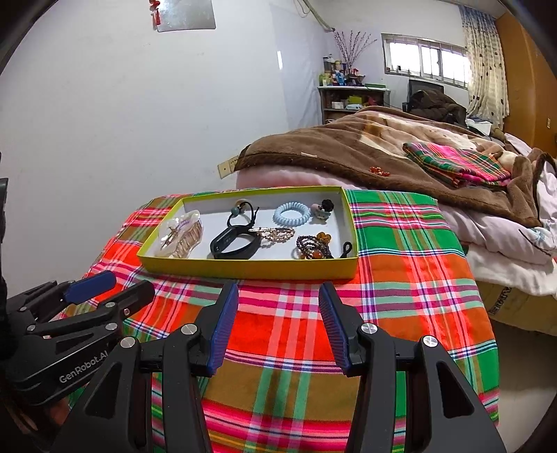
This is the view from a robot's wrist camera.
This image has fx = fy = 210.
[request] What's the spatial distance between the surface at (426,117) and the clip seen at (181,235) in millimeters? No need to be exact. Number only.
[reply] 2194
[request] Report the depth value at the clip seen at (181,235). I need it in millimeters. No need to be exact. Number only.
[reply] 263
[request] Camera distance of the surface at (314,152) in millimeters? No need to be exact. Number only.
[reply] 498
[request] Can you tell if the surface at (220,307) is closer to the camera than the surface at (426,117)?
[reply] yep
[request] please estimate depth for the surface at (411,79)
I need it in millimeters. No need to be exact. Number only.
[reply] 1516
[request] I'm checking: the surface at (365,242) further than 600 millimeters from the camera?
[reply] nope
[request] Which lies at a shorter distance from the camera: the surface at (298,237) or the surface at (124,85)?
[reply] surface at (298,237)
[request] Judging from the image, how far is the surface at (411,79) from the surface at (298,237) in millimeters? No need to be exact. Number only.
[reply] 2541
